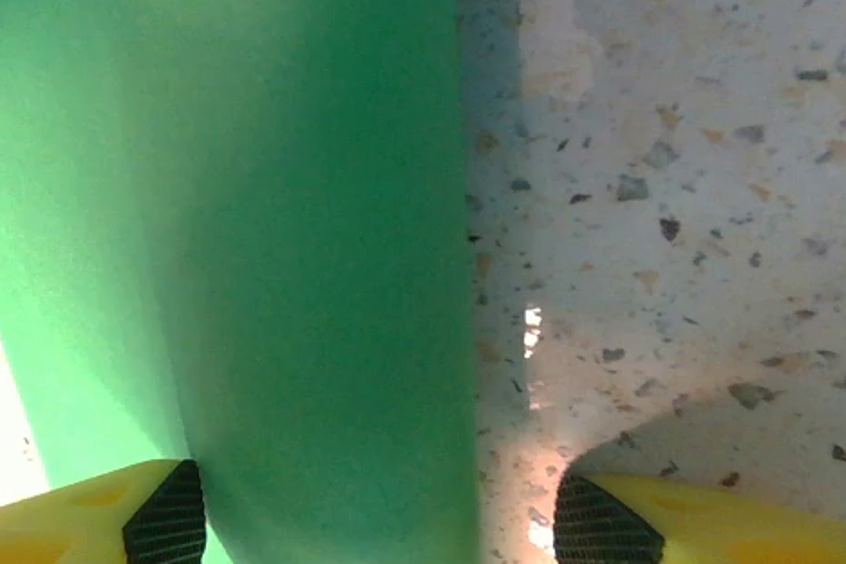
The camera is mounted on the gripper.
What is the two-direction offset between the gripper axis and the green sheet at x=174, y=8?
Left 0.9 in; up 2.4 in

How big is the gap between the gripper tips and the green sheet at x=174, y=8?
About 2.6 in

